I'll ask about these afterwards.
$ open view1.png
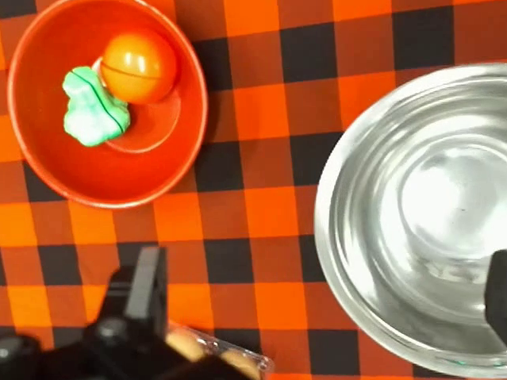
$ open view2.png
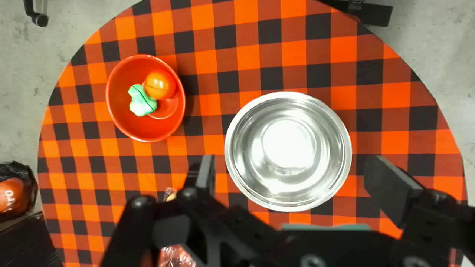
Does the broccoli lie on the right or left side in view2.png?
left
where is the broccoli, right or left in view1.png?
left
